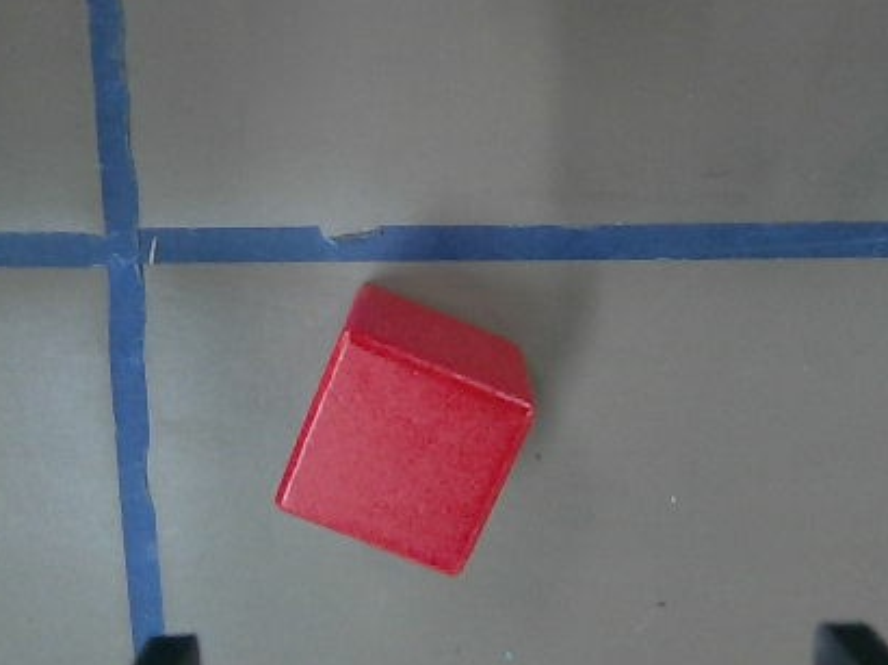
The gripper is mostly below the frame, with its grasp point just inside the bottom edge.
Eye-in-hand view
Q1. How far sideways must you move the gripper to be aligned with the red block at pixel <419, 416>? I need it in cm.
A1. Looks like 1.4 cm left.

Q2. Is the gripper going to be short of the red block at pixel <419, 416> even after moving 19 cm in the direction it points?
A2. no

